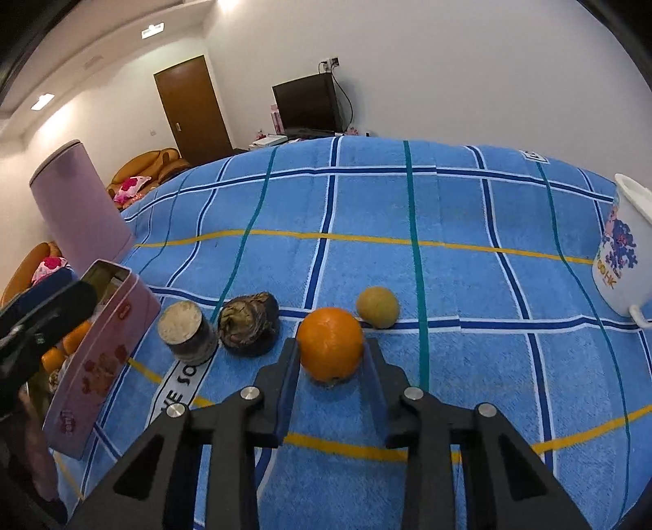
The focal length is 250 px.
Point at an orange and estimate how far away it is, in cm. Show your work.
Location: (329, 335)
Edges: (325, 308), (337, 380)
Size in pixels = √((337 - 325)² + (380 - 308)²) = 73 px
True size ≈ 3.7 cm
Distance from the camera = focal length · true size / size in pixels = 250 · 3.7 / 73 = 12.7 cm
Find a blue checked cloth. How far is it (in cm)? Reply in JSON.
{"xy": [514, 335], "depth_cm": 12.3}
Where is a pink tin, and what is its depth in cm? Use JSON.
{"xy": [132, 308], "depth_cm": 16.8}
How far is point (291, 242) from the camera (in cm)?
21.8
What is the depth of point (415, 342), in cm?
13.9
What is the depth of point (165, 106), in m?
2.564
